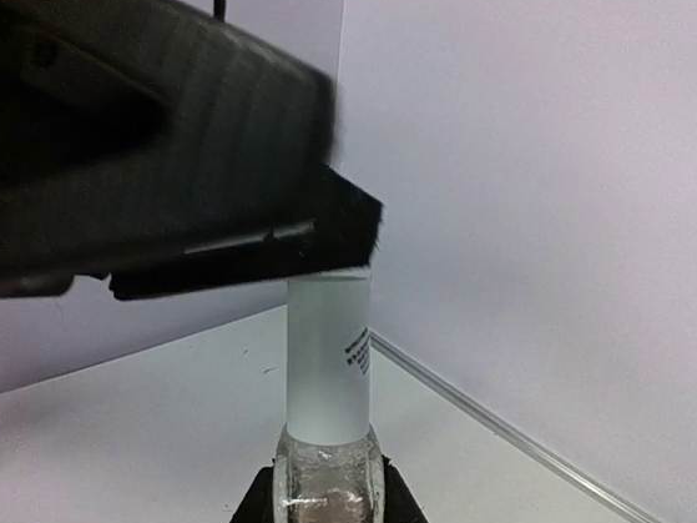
Q: Verify: the surface at (x=95, y=1) has smaller depth from the camera than the bottle at (x=327, y=493).
A: yes
Q: Figure out the depth difference between the surface at (x=249, y=330) and the closer surface at (x=206, y=425)
Answer in centimetres.
A: Subtracting the depth of the surface at (x=206, y=425) from that of the surface at (x=249, y=330) gives 22.4 centimeters.
Q: From the camera, how far is the surface at (x=130, y=502)? Answer in centimetres.
A: As far as I can tell, the surface at (x=130, y=502) is 40.9 centimeters from the camera.
Q: What is the depth separation between the surface at (x=106, y=68) and the surface at (x=418, y=317), the farther of the two? Answer in centimetres.
A: The additional distance from the camera to the surface at (x=418, y=317), beyond the surface at (x=106, y=68), is 69.2 centimeters.
Q: Looking at this photo, what's the depth of the surface at (x=231, y=405)? Answer in centimetres.
A: The z-distance from the camera to the surface at (x=231, y=405) is 59.4 centimeters.
